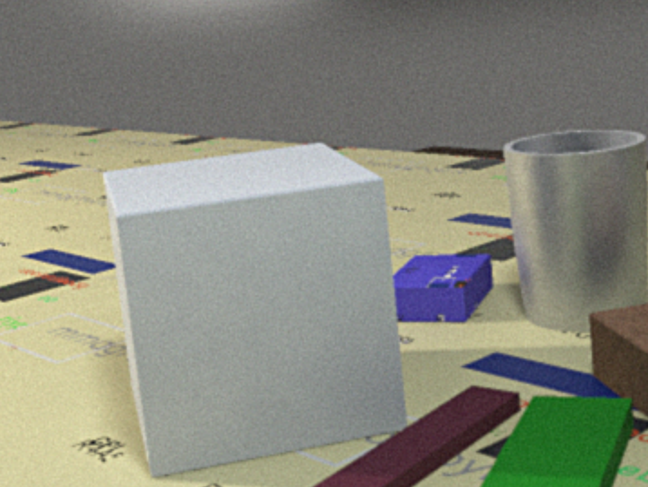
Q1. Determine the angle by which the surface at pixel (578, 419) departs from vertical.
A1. Roughly 90°

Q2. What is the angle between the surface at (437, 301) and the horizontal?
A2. Roughly 90°

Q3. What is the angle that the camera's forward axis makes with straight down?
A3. Roughly 77°

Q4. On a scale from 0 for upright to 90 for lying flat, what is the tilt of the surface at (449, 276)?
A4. Roughly 90°

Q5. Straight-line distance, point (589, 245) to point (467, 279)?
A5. Roughly 6.8 centimeters

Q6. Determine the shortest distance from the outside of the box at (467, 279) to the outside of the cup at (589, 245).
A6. Roughly 2.3 centimeters

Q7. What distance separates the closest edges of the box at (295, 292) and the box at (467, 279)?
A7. Roughly 4.3 centimeters

